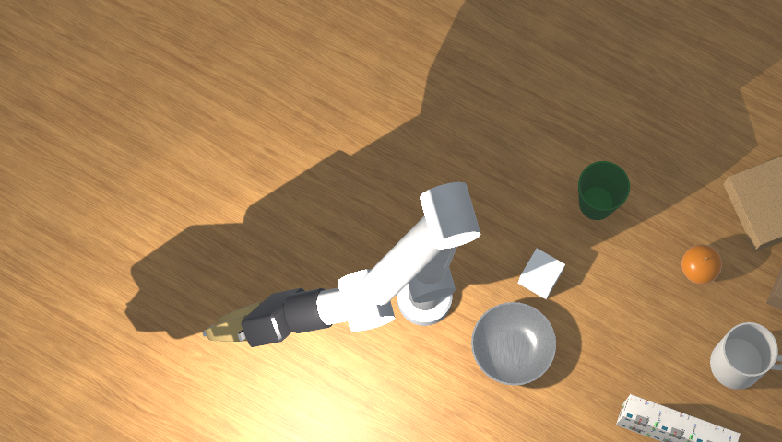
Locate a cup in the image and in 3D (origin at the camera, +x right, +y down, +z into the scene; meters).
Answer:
(602, 189), at (0.357, -0.054, 3.160)

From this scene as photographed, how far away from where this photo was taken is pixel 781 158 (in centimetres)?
313.5

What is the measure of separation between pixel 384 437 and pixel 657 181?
637mm

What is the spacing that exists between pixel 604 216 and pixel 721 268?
21.0 cm

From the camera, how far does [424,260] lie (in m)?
2.667

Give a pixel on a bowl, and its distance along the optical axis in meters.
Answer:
(514,343), 3.086 meters

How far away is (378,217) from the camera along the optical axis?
10.318ft

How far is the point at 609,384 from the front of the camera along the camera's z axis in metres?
3.074

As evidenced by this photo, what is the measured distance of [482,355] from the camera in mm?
3066

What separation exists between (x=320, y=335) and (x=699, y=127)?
2.425 ft

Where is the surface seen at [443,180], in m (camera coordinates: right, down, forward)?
(0.088, -0.069, 3.164)

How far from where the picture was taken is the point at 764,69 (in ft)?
10.584

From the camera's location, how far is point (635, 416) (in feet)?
9.741

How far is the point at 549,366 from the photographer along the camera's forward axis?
3.037 meters

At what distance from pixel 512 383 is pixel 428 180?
0.383m

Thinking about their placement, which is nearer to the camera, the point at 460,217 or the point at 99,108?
the point at 460,217

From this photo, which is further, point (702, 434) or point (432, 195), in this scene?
point (702, 434)

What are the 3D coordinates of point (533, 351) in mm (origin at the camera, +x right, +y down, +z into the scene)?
(235, 215, 3082)
